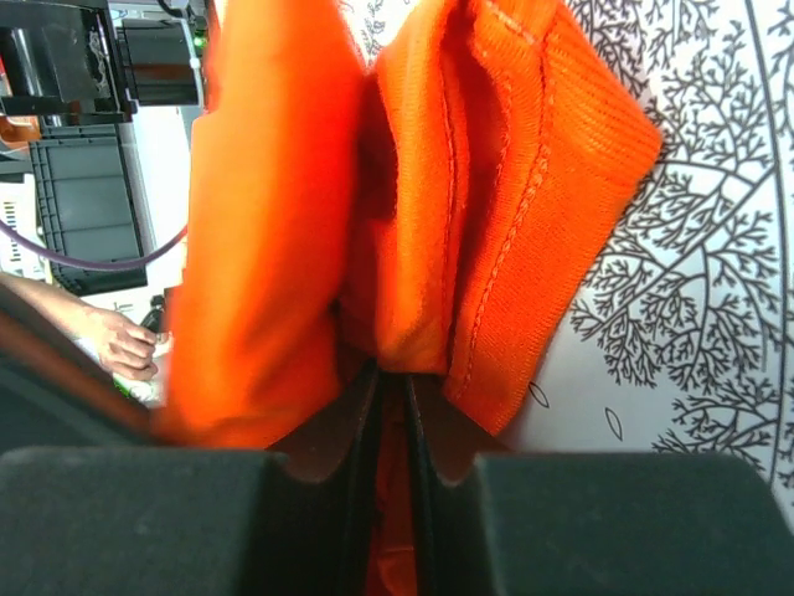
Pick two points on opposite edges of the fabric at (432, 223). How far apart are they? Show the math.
Actual size ≈ 7.1 cm
Opposite edges: (189, 223), (613, 223)
Size in the image = 613 - 189 = 424 px
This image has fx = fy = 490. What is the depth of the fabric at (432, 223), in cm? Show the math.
Distance = focal length × actual size / size in the image = 490 × 7.1 / 424 = 8.2 cm
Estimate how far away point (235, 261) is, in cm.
8.4
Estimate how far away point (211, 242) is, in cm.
8.4
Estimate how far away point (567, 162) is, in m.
0.076
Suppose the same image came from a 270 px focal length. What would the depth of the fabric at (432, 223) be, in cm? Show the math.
Distance = focal length × actual size / size in the image = 270 × 7.1 / 424 = 4.5 cm
